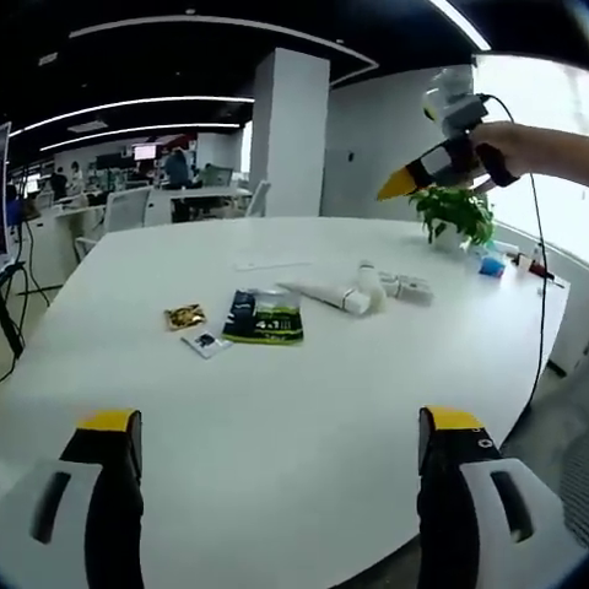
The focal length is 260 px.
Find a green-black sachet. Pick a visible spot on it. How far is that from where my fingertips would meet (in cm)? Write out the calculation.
Where the fingertips would meet: pixel (277, 394), depth ≈ 12.4 cm
Green-black sachet: pixel (263, 317), depth ≈ 41.2 cm
Ahead = object depth - fingertip depth = 41.2 - 12.4 = 28.8 cm
Right of the fingertips ≈ -2.8 cm
Down from the fingertips ≈ -1.5 cm
Total distance = √(ahead² + right² + down²) = √(28.8² + (-2.8)² + (-1.5)²) = 29.0 cm
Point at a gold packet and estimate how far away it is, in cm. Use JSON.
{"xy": [184, 317], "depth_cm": 39.8}
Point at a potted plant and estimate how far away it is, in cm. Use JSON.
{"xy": [452, 215], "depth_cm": 83.4}
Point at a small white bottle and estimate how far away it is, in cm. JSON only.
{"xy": [369, 282], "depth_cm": 47.9}
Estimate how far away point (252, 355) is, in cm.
33.5
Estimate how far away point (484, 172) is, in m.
0.22
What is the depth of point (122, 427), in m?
0.08
